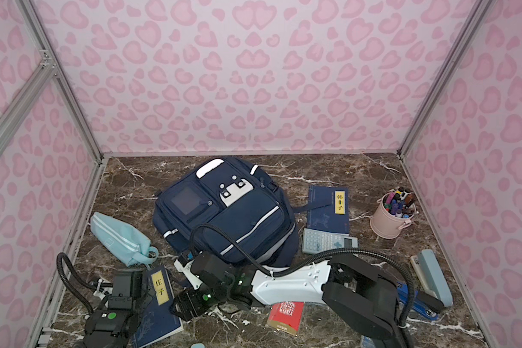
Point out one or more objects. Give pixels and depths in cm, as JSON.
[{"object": "pink pen holder cup", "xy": [396, 211], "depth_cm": 90.3}]
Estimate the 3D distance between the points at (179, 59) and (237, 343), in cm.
82.2
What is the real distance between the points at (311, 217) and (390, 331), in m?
0.559
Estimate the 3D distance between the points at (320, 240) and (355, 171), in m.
0.350
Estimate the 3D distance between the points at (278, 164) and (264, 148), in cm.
10.3
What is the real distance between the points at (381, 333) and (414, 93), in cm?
86.8
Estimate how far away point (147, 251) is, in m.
0.922
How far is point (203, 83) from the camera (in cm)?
104.7
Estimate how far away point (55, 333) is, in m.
0.829
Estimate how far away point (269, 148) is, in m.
1.258
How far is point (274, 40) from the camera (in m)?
0.943
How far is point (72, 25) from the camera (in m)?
0.899
